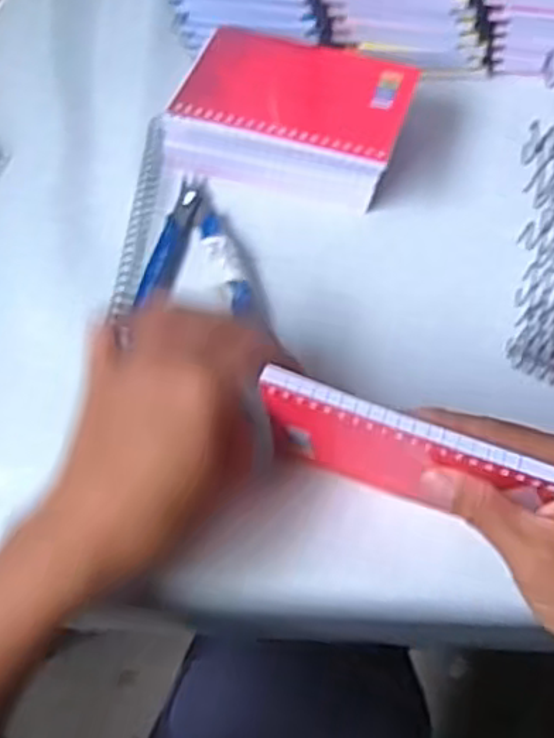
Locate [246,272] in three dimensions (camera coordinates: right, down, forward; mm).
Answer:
(-16, -57, 475)

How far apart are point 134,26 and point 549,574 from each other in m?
0.444

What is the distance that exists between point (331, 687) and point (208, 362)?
0.843 ft

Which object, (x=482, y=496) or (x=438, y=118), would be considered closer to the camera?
(x=482, y=496)

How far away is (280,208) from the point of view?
495 millimetres

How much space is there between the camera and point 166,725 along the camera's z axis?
0.546 m

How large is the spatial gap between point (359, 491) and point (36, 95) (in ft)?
1.120

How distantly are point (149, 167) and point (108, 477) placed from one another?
228 millimetres

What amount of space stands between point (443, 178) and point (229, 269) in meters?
0.138

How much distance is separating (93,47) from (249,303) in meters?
0.233

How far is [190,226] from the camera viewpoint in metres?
0.493

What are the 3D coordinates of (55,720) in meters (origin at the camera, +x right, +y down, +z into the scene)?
(-0.262, 0.413, 1.150)

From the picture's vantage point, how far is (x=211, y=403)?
1.172 feet

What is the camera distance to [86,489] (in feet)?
1.161

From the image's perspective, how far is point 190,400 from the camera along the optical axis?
0.361 m

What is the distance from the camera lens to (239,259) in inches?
18.73

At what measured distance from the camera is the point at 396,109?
0.460 meters

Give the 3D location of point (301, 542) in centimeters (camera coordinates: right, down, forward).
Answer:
(1.3, 7.8, 41.7)

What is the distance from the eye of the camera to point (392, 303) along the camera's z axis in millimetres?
465
